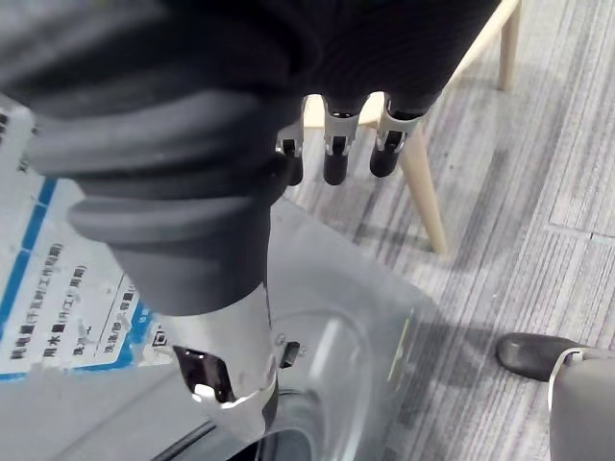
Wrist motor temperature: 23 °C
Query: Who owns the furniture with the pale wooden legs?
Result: I can't tell who owns it from the photo.
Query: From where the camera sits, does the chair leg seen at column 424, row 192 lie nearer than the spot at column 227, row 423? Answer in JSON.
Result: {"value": false}
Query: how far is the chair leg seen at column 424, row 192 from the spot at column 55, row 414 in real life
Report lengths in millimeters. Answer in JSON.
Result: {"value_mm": 344}
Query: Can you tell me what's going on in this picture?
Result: A robot hand with dark grey coverings and shiny metallic fingertips is held over a grey machine with a Chinese energy label, with pale wooden furniture legs on a grey wood-look floor behind it.
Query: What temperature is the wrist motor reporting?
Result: 23 °C.
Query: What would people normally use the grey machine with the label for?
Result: Washing clothes.
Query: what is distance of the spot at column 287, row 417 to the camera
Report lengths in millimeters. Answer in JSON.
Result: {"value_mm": 204}
